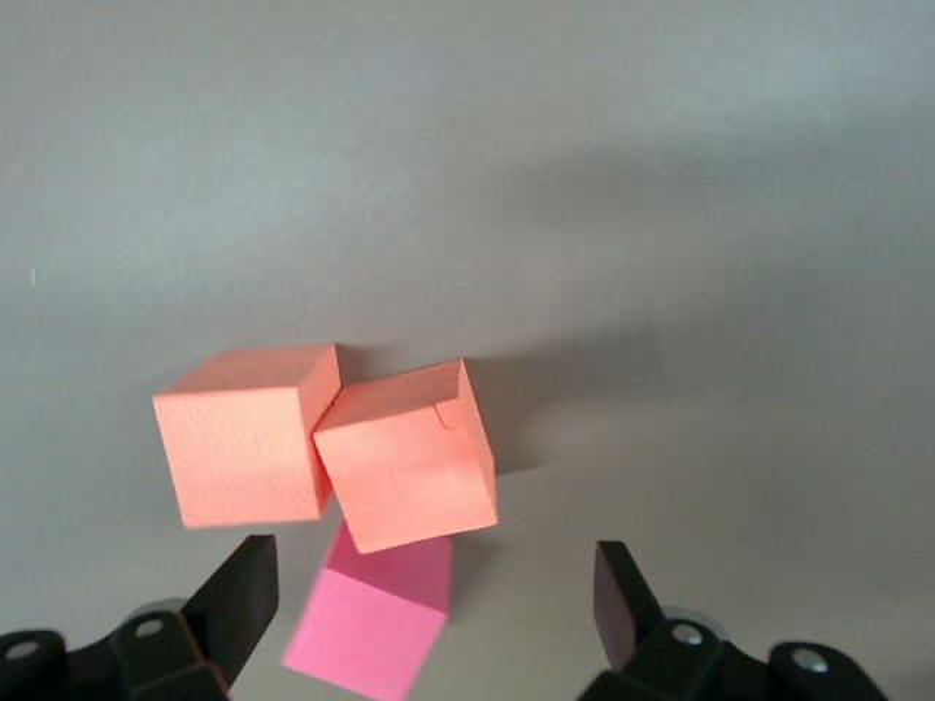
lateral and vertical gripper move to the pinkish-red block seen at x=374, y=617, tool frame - 0.034 metres to the left; 0.064 metres down
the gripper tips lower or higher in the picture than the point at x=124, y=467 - lower
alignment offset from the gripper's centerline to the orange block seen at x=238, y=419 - 0.083 metres to the left; 0.032 metres up
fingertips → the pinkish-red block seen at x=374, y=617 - 0.113 metres
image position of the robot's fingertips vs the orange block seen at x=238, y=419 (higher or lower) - lower
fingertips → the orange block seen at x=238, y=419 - 0.109 metres
